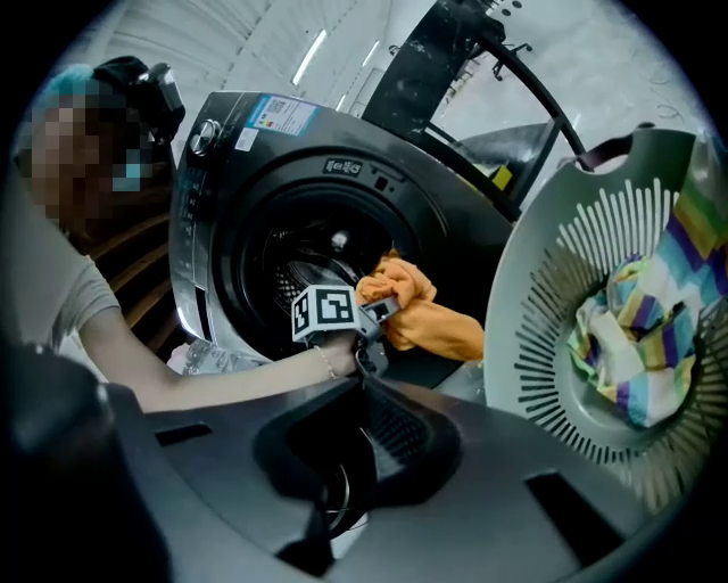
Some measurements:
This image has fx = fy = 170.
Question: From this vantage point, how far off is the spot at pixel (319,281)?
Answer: I'd say 79.4 centimeters.

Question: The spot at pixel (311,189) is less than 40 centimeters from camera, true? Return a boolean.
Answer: true

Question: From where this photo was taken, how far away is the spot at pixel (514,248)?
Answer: I'd say 16.1 centimeters.

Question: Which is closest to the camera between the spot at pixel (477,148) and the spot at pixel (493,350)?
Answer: Going with the spot at pixel (493,350).

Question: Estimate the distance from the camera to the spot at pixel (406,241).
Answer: Maybe 29.9 centimeters.

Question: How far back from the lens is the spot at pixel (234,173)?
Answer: 20.3 centimeters from the camera.

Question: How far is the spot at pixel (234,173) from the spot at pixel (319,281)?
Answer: Roughly 60.8 centimeters in a straight line.

